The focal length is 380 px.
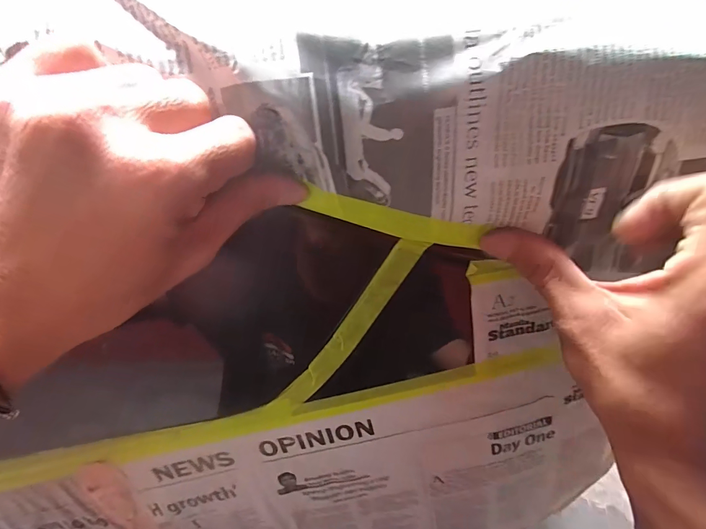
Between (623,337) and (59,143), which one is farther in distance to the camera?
(623,337)

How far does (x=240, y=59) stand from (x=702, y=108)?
22.7cm

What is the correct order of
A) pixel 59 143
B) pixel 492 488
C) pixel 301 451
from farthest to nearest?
pixel 492 488 > pixel 301 451 > pixel 59 143

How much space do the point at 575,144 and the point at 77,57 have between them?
9.01 inches

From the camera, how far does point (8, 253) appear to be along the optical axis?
0.433 feet

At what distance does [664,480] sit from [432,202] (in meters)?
0.174

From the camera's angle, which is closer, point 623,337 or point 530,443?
point 623,337

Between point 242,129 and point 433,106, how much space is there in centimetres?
8.9

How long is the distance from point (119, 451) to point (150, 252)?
23.5 cm

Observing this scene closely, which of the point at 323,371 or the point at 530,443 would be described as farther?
the point at 530,443

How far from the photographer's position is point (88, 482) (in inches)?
11.80

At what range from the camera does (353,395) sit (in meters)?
0.287

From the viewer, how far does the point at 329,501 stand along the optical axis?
0.329 metres

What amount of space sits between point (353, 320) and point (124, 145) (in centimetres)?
16.8

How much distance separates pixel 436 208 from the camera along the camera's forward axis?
0.676 feet

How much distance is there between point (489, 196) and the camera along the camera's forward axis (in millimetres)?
206

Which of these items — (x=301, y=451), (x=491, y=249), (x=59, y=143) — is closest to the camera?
(x=59, y=143)

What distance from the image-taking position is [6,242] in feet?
0.431

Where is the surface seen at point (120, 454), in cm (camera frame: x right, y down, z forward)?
(-18.0, 14.7, 29.6)

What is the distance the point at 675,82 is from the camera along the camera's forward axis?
7.39 inches

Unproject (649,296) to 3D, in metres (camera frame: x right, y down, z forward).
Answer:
(0.138, 0.015, 0.178)

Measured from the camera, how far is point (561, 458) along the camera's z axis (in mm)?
342

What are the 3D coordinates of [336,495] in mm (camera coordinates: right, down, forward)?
(-14, 197, 327)
